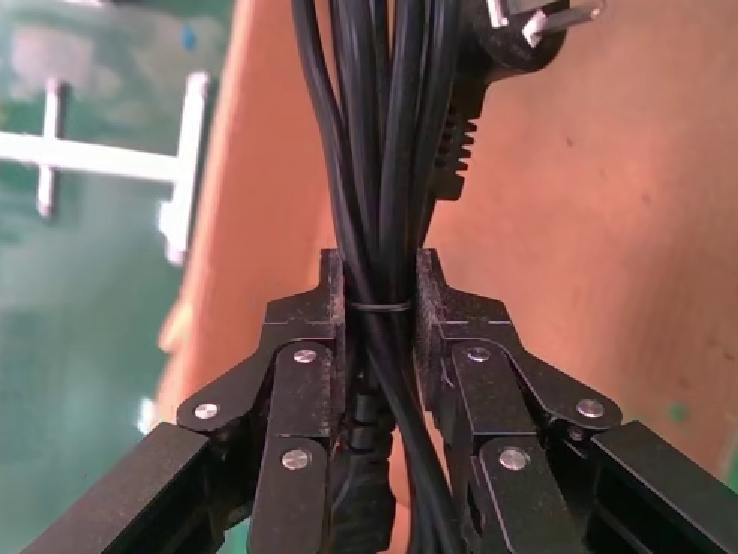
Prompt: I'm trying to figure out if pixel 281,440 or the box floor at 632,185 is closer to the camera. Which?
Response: Pixel 281,440 is nearer.

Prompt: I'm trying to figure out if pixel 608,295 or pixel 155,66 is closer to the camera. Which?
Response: Pixel 608,295 is nearer.

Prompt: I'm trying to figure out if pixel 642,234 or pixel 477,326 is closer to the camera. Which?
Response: Pixel 477,326 is nearer.

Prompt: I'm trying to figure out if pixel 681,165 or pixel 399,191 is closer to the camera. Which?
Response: Pixel 399,191 is nearer.

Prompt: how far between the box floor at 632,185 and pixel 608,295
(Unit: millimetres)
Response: Close to 34 millimetres.

